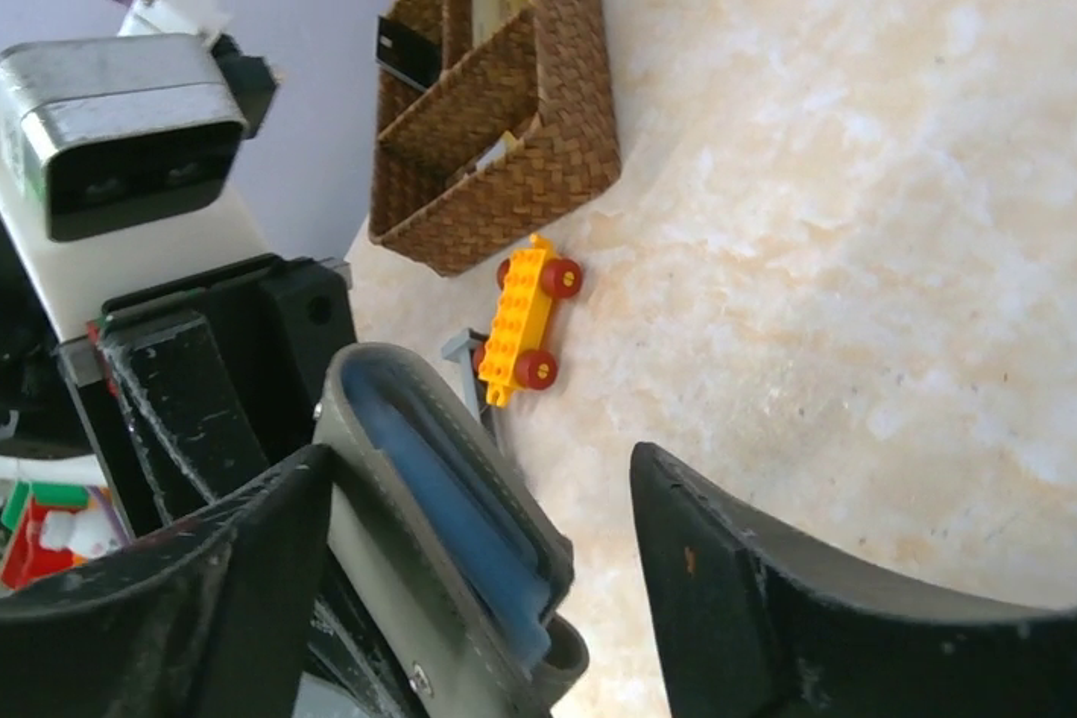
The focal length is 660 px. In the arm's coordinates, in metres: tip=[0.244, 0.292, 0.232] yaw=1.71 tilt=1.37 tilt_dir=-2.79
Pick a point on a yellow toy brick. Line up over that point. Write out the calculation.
Yellow toy brick: pixel (540, 277)
Spot straight below the gripper: (484, 454)
Error right in the image ~ -0.147 m, ignoring height (the point only appears right of the landing spot because of the viewpoint)
Error up in the image ~ 0.190 m
Image right, in the arm's axes = (cos(yaw), sin(yaw)) = (cos(1.71), sin(1.71)) = (-0.139, 0.990)
Image up, in the arm's axes = (-sin(yaw), cos(yaw)) = (-0.990, -0.139)
Move = error right * image right + error up * image up = -0.147 * (-0.139, 0.990) + 0.190 * (-0.990, -0.139) = (-0.168, -0.172) m
Goal = tip + move = (0.244, 0.292) + (-0.168, -0.172) = (0.076, 0.120) m
Distance to move = sqrt((-0.168)**2 + (-0.172)**2) = 0.240 m
Lined up already (within 0.02 m)? 0.240 >= 0.02, so no
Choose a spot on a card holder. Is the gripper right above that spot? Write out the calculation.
Card holder: pixel (454, 556)
Spot straight below the gripper: (484, 454)
Error right in the image ~ 0.012 m, ignoring height (the point only appears left of the landing spot because of the viewpoint)
Error up in the image ~ -0.025 m
Image right, in the arm's axes = (cos(yaw), sin(yaw)) = (cos(1.71), sin(1.71)) = (-0.139, 0.990)
Image up, in the arm's axes = (-sin(yaw), cos(yaw)) = (-0.990, -0.139)
Move = error right * image right + error up * image up = 0.012 * (-0.139, 0.990) + (-0.025) * (-0.990, -0.139) = (0.023, 0.015) m
Goal = tip + move = (0.244, 0.292) + (0.023, 0.015) = (0.267, 0.307) m
Distance to move = sqrt(0.023**2 + 0.015**2) = 0.027 m
Lined up (within 0.02 m)? 0.027 >= 0.02, so no
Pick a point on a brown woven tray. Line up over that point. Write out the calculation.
Brown woven tray: pixel (521, 85)
Spot straight below the gripper: (484, 454)
Error right in the image ~ -0.146 m, ignoring height (the point only appears right of the landing spot because of the viewpoint)
Error up in the image ~ 0.353 m
Image right, in the arm's axes = (cos(yaw), sin(yaw)) = (cos(1.71), sin(1.71)) = (-0.139, 0.990)
Image up, in the arm's axes = (-sin(yaw), cos(yaw)) = (-0.990, -0.139)
Move = error right * image right + error up * image up = -0.146 * (-0.139, 0.990) + 0.353 * (-0.990, -0.139) = (-0.329, -0.194) m
Goal = tip + move = (0.244, 0.292) + (-0.329, -0.194) = (-0.085, 0.098) m
Distance to move = sqrt((-0.329)**2 + (-0.194)**2) = 0.382 m
Lined up already (within 0.02 m)? 0.382 >= 0.02, so no
